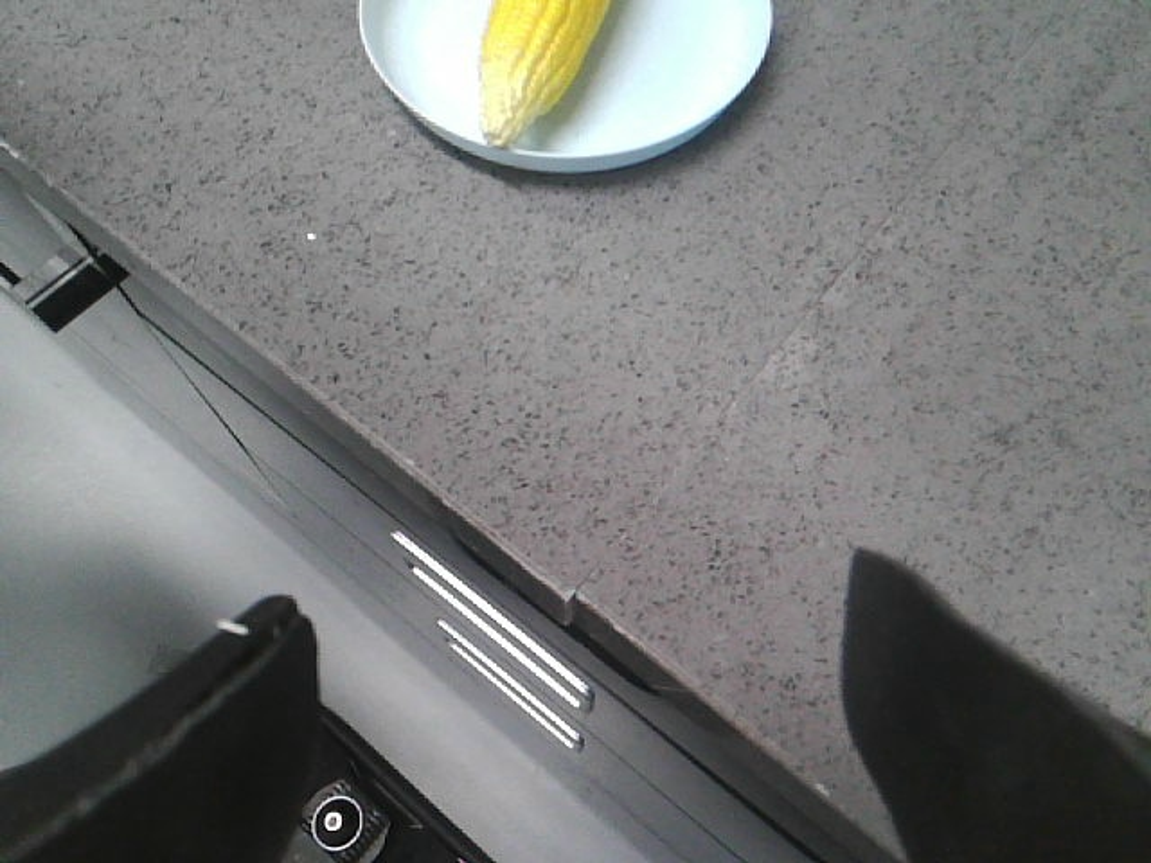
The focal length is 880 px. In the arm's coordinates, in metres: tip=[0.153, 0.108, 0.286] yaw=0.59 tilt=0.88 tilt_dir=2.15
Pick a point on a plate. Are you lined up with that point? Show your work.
Plate: pixel (669, 63)
Where the gripper would land if lowered straight down: (583, 804)
Gap right in the image ~ 0.045 m
Gap up in the image ~ 0.307 m
Image right, in the arm's axes = (cos(yaw), sin(yaw)) = (cos(0.59), sin(0.59)) = (0.831, 0.556)
Image up, in the arm's axes = (-sin(yaw), cos(yaw)) = (-0.556, 0.831)
Move = gap right * image right + gap up * image up = 0.045 * (0.831, 0.556) + 0.307 * (-0.556, 0.831) = (-0.133, 0.280) m
Goal = tip + move = (0.153, 0.108) + (-0.133, 0.280) = (0.020, 0.388) m
Distance to move = sqrt((-0.133)**2 + 0.280**2) = 0.310 m
Lined up (within 0.02 m)? 0.310 >= 0.02, so no
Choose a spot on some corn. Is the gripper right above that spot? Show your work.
Corn: pixel (536, 40)
Where the gripper would land if lowered straight down: (583, 804)
Gap right in the image ~ -0.014 m
Gap up in the image ~ 0.275 m
Image right, in the arm's axes = (cos(yaw), sin(yaw)) = (cos(0.59), sin(0.59)) = (0.831, 0.556)
Image up, in the arm's axes = (-sin(yaw), cos(yaw)) = (-0.556, 0.831)
Move = gap right * image right + gap up * image up = -0.014 * (0.831, 0.556) + 0.275 * (-0.556, 0.831) = (-0.165, 0.221) m
Goal = tip + move = (0.153, 0.108) + (-0.165, 0.221) = (-0.012, 0.329) m
Distance to move = sqrt((-0.165)**2 + 0.221**2) = 0.276 m
Lined up (within 0.02 m)? 0.276 >= 0.02, so no
